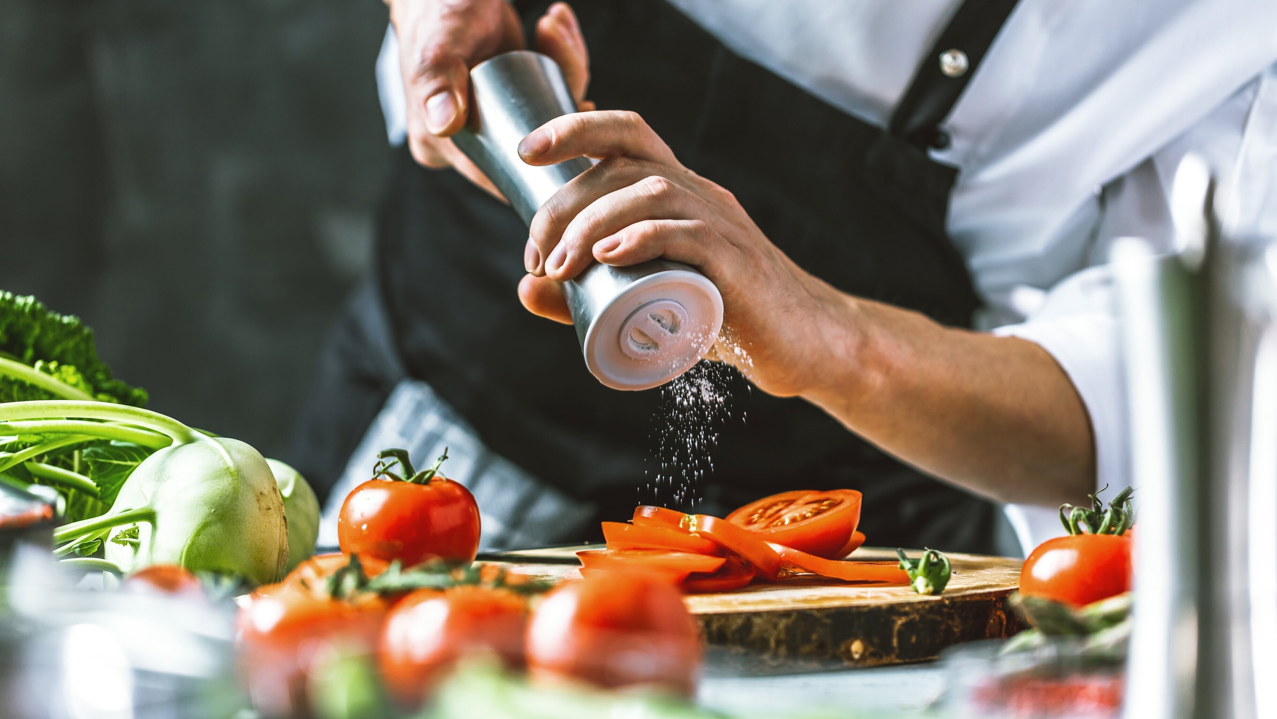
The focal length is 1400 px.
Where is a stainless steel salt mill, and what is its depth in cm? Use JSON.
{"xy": [600, 297], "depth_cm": 59.1}
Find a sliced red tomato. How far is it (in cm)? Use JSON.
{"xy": [648, 562], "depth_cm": 61.9}
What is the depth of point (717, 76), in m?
0.916
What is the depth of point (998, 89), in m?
0.882
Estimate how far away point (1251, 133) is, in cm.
84.4
